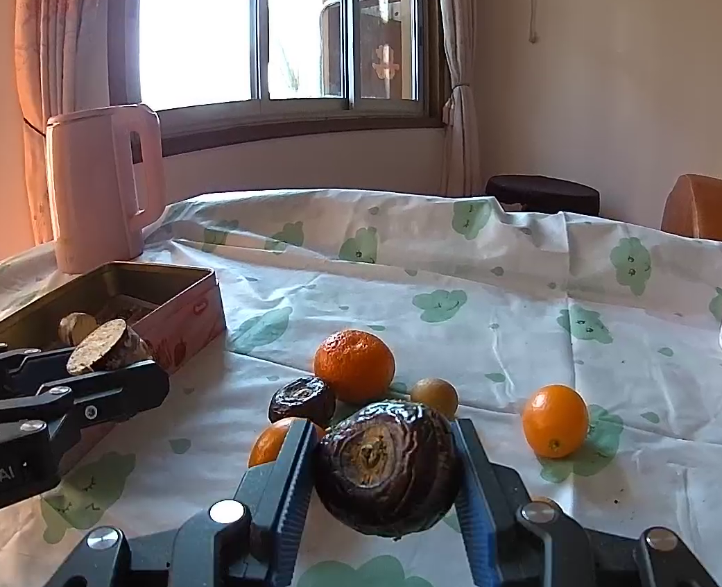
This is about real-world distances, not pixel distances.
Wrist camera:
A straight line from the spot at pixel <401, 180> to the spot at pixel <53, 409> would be 2.17 metres long.
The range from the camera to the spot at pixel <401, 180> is 2.16 metres.
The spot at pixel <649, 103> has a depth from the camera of 1.76 metres.
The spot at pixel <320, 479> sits 0.10 metres from the camera.
